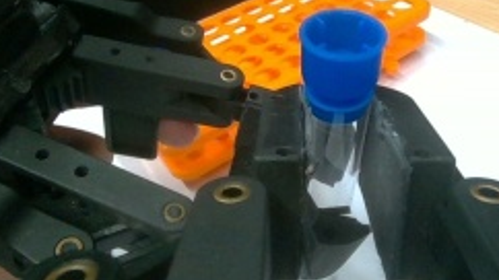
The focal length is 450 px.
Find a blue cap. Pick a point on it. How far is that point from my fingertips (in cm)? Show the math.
Where the fingertips would meet: pixel (325, 126), depth ≈ 11.2 cm
Blue cap: pixel (343, 36), depth ≈ 7.4 cm
Ahead = object depth - fingertip depth = 7.4 - 11.2 = -3.8 cm
Right of the fingertips ≈ 0.0 cm
Down from the fingertips ≈ -1.7 cm
Total distance = sqrt(ahead^2 + right^2 + down^2) = sqrt((-3.8)^2 + 0.0^2 + (-1.7)^2) = 4.2 cm
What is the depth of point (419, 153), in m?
0.073
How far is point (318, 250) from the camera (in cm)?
8.8
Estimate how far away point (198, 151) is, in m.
0.297
